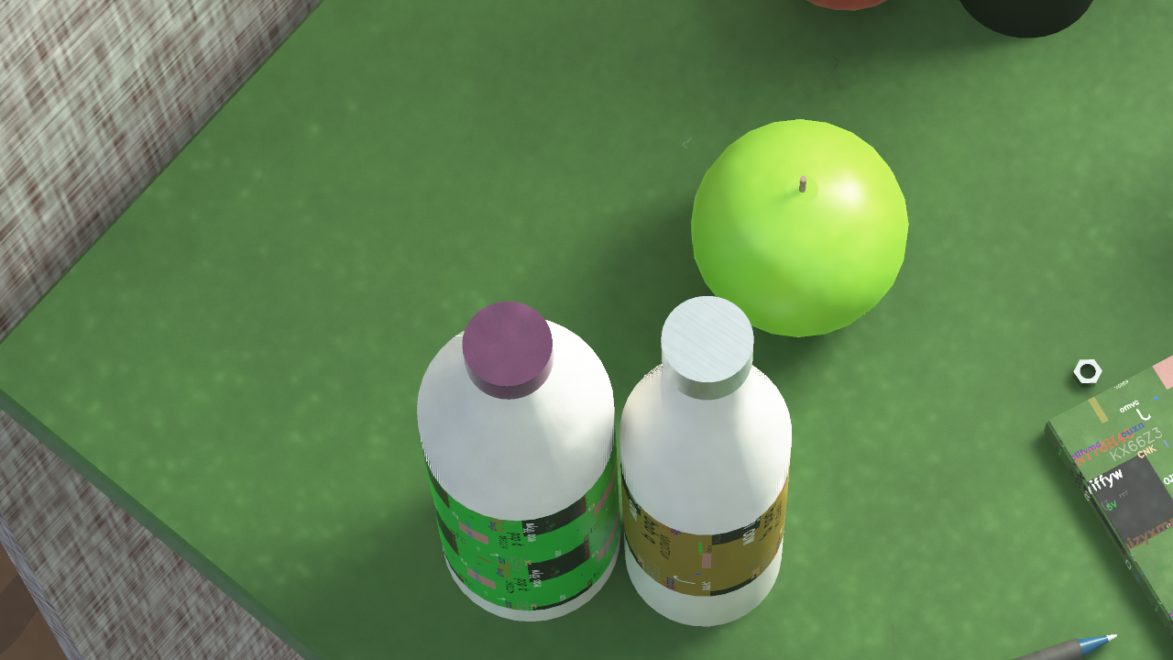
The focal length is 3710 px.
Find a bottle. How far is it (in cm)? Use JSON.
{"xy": [521, 463], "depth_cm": 126.3}
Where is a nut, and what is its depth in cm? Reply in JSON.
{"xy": [1090, 366], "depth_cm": 144.0}
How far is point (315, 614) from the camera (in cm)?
141.5
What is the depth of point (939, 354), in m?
1.447
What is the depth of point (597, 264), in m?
1.463
